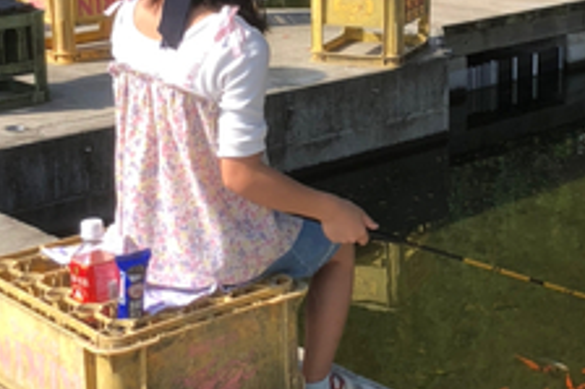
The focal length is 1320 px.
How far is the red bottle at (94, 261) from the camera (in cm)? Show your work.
Opposite edges: (89, 218), (97, 303)
Physical size ≈ 20.1 cm
Size in the image = sqrt((97 - 89)^2 + (303 - 218)^2) = 85 px
Distance = focal length * physical size / size in the image = 1320 * 20.1 / 85 = 312.1 cm
